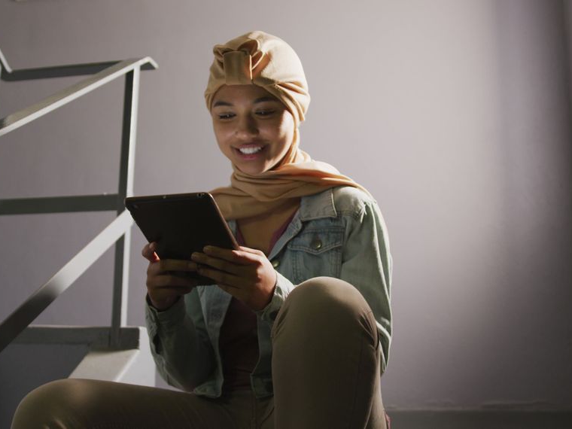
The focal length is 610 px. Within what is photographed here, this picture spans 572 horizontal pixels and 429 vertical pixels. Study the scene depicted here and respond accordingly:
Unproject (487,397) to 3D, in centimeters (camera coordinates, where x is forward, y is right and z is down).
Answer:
(238, 79, 72)

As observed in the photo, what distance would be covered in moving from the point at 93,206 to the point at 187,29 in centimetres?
154

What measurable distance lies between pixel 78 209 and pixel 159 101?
1335 mm

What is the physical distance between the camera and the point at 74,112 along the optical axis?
2.98 metres

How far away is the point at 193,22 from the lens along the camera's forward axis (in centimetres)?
295

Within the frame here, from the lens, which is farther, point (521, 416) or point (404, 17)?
point (404, 17)

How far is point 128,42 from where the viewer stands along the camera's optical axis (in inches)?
119

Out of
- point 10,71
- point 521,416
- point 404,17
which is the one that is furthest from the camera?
point 404,17

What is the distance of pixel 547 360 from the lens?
235 cm

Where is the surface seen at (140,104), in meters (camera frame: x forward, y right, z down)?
(2.91, -0.69, -0.52)

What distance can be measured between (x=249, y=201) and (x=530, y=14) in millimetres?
1987

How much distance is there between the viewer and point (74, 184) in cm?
291

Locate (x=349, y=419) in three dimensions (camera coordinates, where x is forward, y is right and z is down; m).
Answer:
(0.67, 0.07, 0.22)

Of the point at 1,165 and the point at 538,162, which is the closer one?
the point at 538,162

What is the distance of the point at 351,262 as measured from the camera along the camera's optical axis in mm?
1013

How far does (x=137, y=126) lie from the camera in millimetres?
2942

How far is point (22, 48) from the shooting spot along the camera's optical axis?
123 inches

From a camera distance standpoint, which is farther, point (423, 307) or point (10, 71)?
point (423, 307)

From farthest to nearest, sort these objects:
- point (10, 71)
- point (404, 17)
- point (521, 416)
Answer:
point (404, 17) → point (521, 416) → point (10, 71)

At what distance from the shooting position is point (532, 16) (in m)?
2.59

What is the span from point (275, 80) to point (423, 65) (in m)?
1.67

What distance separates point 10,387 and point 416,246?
1.62m

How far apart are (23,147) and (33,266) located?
0.59m
